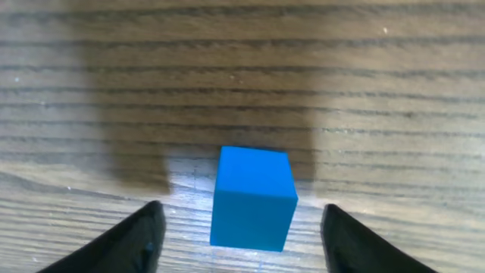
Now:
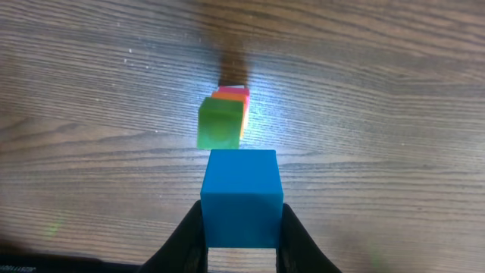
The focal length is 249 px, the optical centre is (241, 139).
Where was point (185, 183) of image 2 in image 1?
out of view
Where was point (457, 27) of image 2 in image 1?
out of view
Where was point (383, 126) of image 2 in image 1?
out of view
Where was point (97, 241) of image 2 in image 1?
out of view
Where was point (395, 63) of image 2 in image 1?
out of view
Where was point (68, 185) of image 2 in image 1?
out of view
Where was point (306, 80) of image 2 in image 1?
out of view
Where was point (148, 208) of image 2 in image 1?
out of view
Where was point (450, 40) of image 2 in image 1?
out of view
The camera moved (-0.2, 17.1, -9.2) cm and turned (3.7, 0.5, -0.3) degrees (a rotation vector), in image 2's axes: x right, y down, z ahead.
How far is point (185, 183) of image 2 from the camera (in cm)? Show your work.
Match in image 1: out of view, so can't triangulate
Estimated depth: about 28.2 cm
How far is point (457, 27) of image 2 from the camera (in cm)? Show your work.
Match in image 1: out of view, so can't triangulate
Estimated depth: about 22.0 cm
